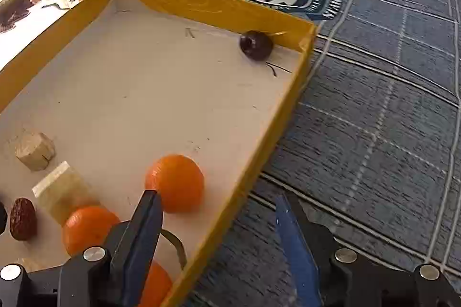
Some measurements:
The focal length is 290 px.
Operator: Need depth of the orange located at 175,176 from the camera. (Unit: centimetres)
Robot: Around 16.3 centimetres
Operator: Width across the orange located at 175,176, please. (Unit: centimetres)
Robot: Around 3.4 centimetres
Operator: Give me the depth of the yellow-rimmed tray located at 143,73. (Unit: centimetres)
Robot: Around 24.9 centimetres
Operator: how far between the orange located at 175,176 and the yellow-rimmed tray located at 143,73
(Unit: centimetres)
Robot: Around 12.0 centimetres
